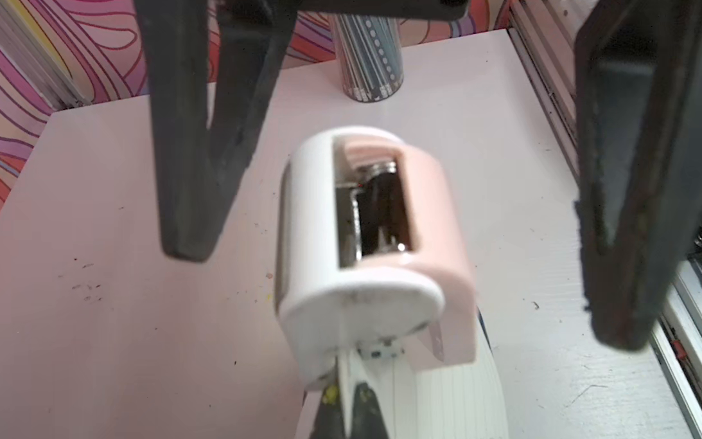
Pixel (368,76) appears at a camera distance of 53 cm.
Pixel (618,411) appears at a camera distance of 34 cm.
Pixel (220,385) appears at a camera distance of 40 cm.
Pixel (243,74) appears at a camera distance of 10 cm.
